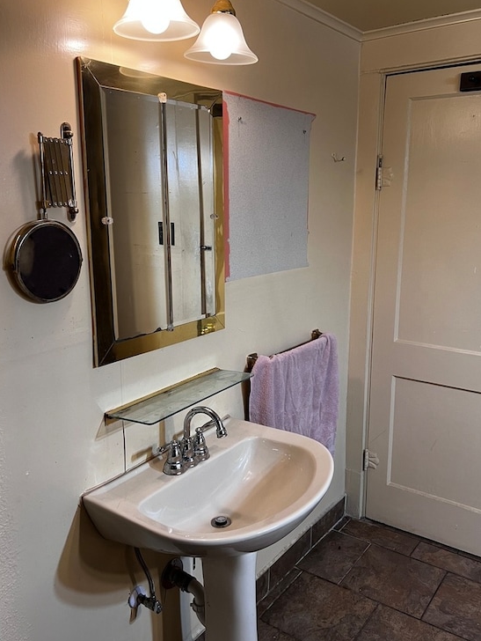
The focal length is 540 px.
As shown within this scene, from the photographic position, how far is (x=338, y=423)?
98.8 inches

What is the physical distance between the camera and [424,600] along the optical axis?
2112 millimetres

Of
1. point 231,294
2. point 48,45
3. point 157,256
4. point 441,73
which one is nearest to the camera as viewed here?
point 48,45

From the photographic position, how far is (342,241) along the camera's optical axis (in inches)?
92.8

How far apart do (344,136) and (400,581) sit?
1.84 meters

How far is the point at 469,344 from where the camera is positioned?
7.33 ft

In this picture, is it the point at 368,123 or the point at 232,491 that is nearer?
the point at 232,491

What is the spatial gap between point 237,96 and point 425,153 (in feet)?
3.10

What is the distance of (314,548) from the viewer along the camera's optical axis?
7.92ft

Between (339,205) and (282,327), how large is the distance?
63 centimetres

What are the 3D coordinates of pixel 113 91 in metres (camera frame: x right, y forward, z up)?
(-0.30, 1.27, 0.54)

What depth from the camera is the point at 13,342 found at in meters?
1.14

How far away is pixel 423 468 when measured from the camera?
244cm

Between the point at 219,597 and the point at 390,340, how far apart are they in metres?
1.36

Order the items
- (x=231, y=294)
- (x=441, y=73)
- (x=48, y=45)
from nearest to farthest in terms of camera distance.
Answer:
(x=48, y=45)
(x=231, y=294)
(x=441, y=73)

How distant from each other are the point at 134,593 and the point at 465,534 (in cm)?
154

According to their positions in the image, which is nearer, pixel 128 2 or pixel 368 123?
pixel 128 2

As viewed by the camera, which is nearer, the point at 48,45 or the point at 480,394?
the point at 48,45

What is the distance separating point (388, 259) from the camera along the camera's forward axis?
237 centimetres

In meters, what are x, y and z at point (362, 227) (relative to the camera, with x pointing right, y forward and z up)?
(0.55, 2.40, 0.41)

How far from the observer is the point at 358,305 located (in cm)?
247

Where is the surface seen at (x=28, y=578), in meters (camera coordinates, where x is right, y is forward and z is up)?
(-0.48, 1.24, -0.58)

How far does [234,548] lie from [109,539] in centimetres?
37
